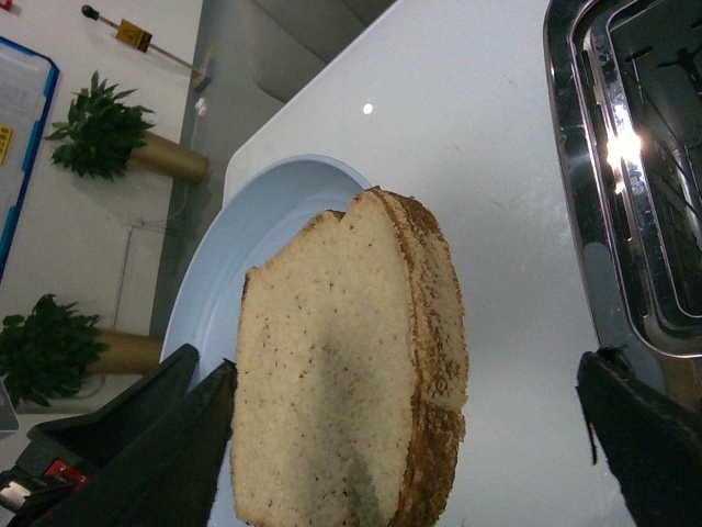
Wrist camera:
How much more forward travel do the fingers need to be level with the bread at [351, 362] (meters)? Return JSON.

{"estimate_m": 0.011}

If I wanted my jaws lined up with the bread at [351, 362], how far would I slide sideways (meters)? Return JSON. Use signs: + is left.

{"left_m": 0.008}

